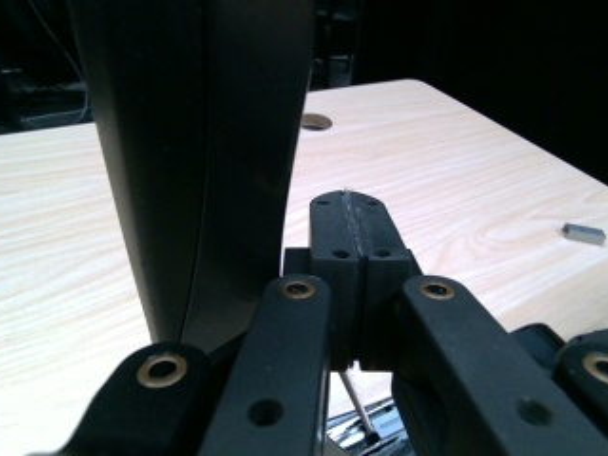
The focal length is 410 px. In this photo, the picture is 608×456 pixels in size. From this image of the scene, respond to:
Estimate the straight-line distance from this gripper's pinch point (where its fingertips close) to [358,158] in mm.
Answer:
370

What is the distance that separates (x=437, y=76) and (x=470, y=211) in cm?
106.5

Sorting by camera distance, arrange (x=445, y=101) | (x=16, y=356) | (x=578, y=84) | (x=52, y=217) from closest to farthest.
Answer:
(x=16, y=356), (x=52, y=217), (x=445, y=101), (x=578, y=84)

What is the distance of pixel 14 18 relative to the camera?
5.317 feet

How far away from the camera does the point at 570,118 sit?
3.216ft

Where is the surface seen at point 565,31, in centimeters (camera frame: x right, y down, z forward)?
(60.9, -45.9, 93.7)

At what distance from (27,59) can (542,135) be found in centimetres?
195.0

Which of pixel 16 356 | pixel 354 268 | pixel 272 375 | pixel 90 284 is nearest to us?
pixel 272 375

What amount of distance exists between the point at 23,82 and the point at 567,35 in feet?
6.58

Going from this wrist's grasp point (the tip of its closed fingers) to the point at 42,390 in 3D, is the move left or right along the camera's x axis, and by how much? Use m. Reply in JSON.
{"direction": "left", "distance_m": 0.164}

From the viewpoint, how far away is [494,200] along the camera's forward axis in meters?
0.43

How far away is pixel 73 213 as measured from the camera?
35.9 cm

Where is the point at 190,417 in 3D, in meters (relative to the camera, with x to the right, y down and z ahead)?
(-0.015, 0.025, 0.054)

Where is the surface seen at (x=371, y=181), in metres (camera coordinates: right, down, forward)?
(0.071, -0.049, 0.435)

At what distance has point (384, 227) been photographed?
9.9cm

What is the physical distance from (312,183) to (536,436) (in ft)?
1.26

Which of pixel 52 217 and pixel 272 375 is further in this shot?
pixel 52 217

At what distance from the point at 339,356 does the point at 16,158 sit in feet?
1.47

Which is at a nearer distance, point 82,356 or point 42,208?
point 82,356

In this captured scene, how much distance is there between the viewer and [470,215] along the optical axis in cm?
40.2

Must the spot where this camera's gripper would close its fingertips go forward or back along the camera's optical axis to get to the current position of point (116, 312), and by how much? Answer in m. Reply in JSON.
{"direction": "forward", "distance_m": 0.174}

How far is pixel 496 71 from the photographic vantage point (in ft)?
3.67

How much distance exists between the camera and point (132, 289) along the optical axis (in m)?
0.30

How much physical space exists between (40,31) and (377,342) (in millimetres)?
2069

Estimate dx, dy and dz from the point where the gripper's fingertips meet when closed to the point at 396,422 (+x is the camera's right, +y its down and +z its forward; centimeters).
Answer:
(3.2, 9.4, 8.9)

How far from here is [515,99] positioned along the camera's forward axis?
109.0 centimetres

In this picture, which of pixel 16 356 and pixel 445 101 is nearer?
pixel 16 356
